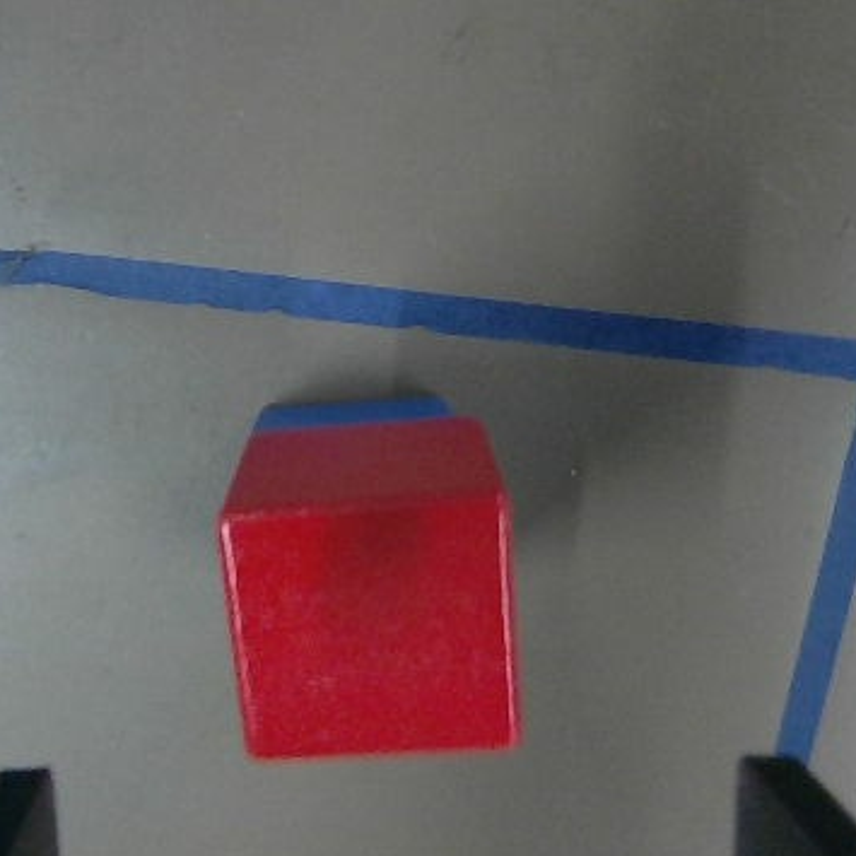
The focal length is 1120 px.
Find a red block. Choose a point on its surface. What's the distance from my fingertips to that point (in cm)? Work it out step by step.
Where the fingertips would meet: pixel (388, 787), depth ≈ 16.0 cm
Red block: pixel (370, 618), depth ≈ 19.2 cm
Ahead = object depth - fingertip depth = 19.2 - 16.0 = 3.2 cm
Right of the fingertips ≈ -0.1 cm
Down from the fingertips ≈ -1.7 cm
Straight-line distance = sqrt(ahead^2 + right^2 + down^2) = sqrt(3.2^2 + (-0.1)^2 + (-1.7)^2) = 3.6 cm
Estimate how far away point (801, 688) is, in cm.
29.4
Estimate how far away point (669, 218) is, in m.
0.265
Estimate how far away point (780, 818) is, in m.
0.131
